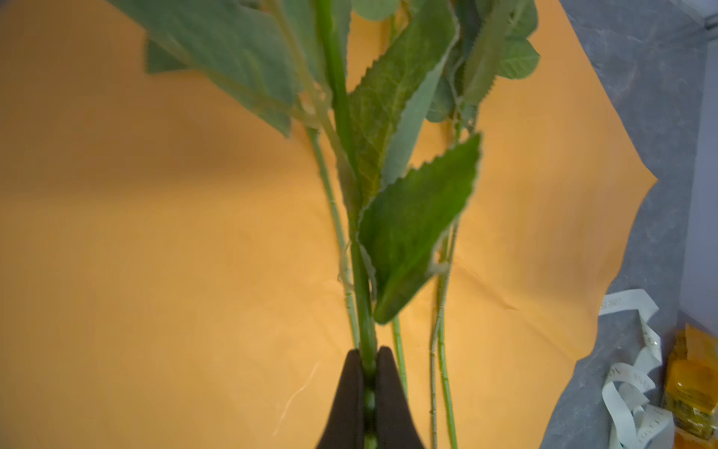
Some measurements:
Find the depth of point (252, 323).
~17.6 centimeters
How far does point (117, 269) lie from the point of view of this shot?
~14.7 centimeters
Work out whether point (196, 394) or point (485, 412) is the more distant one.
point (485, 412)
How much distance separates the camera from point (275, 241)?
~17.8 centimeters
